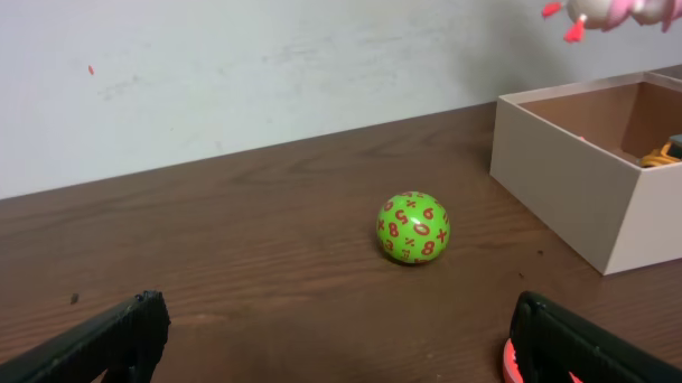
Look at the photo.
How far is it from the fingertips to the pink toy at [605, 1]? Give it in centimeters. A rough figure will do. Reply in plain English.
36 centimetres in a straight line.
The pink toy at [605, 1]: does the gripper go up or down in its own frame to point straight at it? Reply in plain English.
In the tool frame, the vertical direction toward the pink toy at [605, 1] is up.
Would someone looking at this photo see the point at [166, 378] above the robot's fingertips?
No.
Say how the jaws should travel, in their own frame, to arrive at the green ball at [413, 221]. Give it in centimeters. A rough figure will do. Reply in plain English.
Shift 7 centimetres right, 9 centimetres down and 19 centimetres forward.
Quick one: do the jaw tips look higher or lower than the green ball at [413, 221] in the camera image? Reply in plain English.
In the camera image, the jaw tips appear lower than the green ball at [413, 221].
